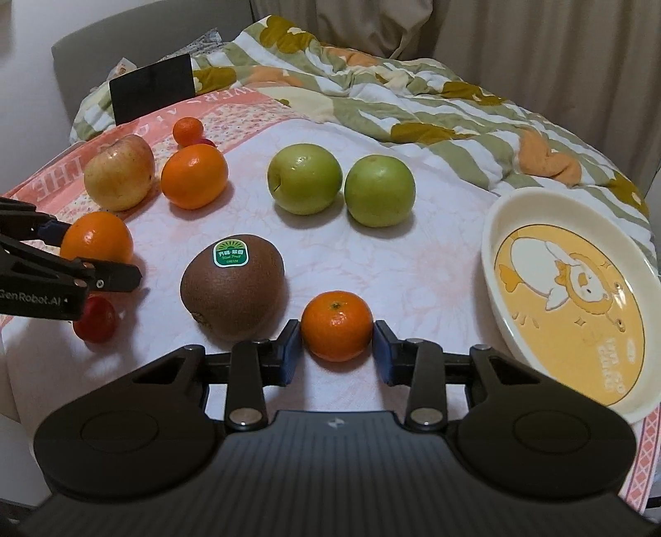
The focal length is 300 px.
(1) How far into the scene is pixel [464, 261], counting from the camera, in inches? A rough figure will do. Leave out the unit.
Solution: 8
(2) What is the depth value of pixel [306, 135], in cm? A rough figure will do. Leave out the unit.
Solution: 32
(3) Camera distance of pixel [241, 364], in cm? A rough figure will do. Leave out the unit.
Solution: 8
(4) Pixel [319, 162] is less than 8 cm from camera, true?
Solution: No.
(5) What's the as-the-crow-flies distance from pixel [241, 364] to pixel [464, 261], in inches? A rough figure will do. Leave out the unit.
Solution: 7
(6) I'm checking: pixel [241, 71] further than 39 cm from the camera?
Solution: Yes.
